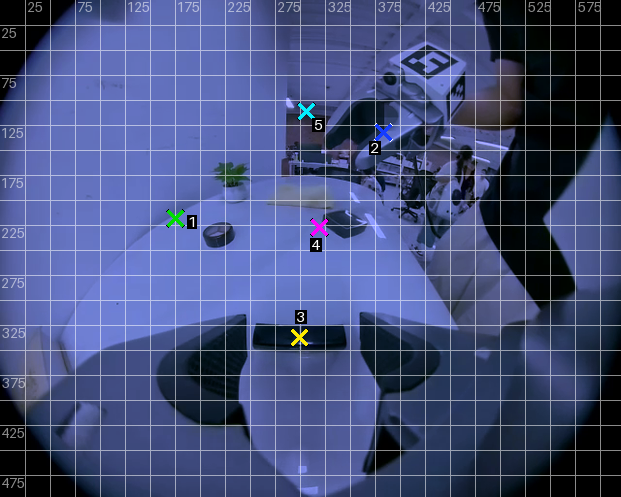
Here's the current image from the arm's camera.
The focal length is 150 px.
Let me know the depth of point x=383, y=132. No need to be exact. 126 millimeters
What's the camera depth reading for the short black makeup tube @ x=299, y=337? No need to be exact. 102 millimeters
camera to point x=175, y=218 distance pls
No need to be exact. 273 millimeters
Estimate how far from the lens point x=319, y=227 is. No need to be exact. 274 millimeters
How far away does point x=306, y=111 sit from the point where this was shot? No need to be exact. 4290 millimeters
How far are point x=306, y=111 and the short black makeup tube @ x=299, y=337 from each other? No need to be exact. 6590 millimeters
